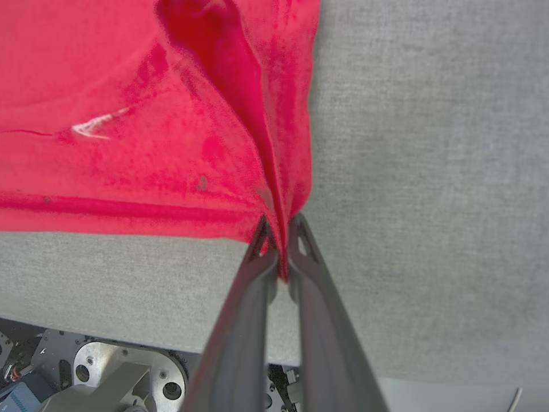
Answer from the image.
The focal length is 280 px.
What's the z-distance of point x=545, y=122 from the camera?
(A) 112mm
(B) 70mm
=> A
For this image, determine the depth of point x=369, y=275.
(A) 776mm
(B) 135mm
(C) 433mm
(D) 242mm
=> B
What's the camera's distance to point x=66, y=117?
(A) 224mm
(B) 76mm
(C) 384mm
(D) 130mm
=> D
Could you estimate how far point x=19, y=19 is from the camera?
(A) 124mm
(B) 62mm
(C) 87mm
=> A
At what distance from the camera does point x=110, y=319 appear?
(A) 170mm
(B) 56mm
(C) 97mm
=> A
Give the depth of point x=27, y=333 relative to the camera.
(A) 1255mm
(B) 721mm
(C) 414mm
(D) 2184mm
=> C
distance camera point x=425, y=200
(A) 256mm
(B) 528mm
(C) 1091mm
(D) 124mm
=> D
